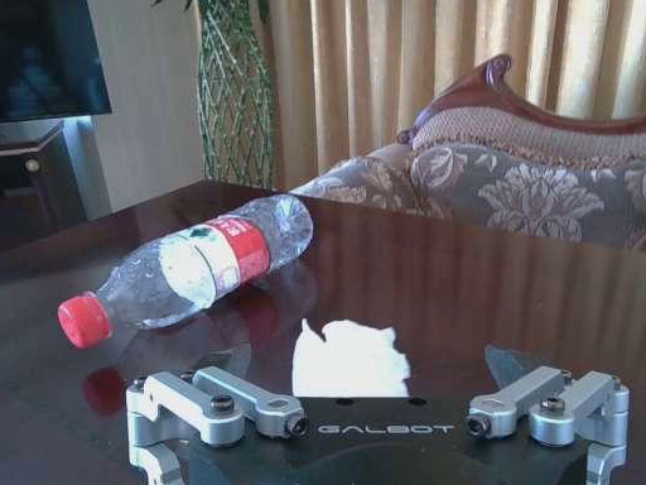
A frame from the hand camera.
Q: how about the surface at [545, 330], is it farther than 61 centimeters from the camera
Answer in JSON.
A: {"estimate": false}
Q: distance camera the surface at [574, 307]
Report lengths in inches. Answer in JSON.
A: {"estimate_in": 13.8}
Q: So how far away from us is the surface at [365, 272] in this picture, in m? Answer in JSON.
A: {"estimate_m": 0.426}
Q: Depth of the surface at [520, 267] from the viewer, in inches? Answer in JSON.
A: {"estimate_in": 16.4}
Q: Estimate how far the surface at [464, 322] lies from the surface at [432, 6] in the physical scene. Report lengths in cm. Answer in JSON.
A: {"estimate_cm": 210.2}
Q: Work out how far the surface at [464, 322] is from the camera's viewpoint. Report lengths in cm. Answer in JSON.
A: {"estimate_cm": 34.6}
